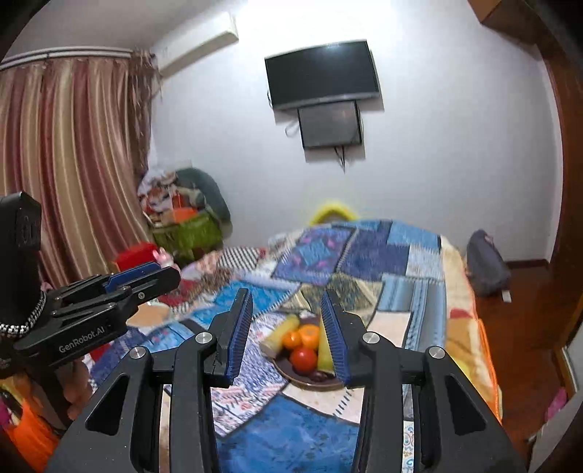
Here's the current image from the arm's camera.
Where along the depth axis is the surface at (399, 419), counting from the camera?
3.9 cm
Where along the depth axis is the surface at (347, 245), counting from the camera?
73.5 cm
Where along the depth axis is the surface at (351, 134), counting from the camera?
125.4 cm
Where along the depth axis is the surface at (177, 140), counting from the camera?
178.0 cm
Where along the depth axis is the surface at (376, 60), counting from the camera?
103.3 cm
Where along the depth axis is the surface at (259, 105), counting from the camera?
143.9 cm
